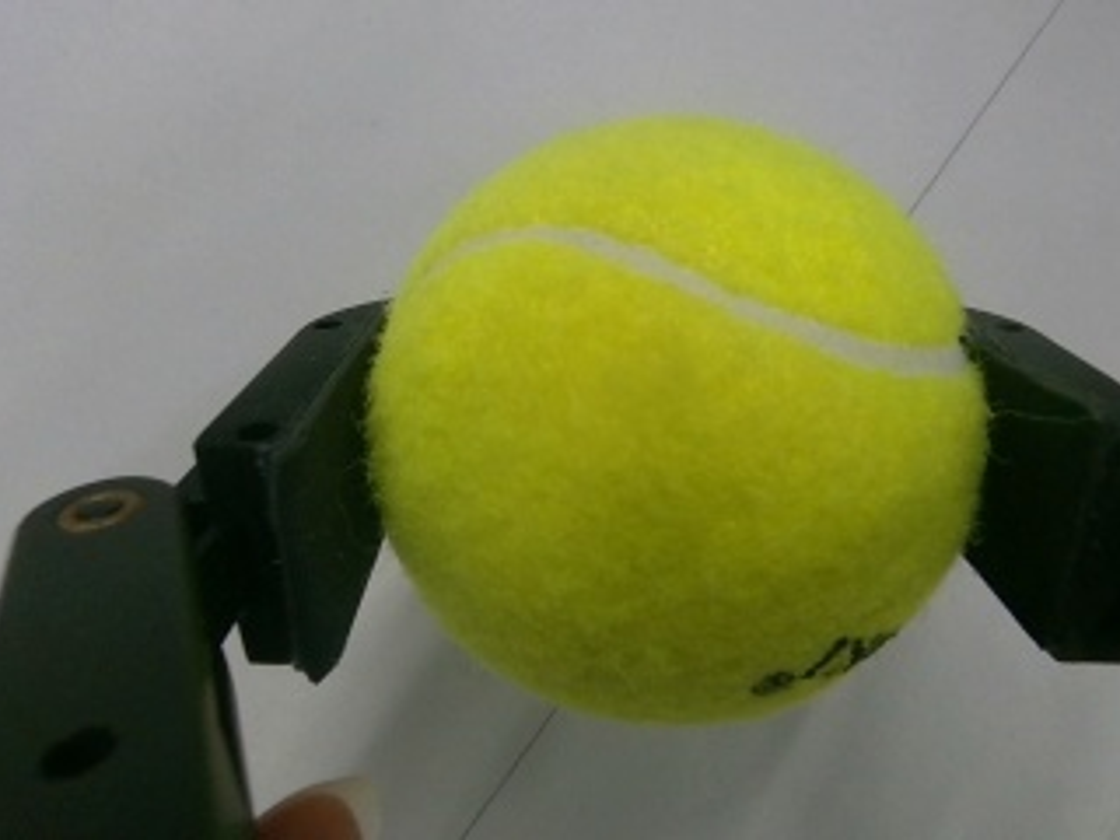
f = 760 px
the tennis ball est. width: 0.07 metres
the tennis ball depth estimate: 0.07 metres
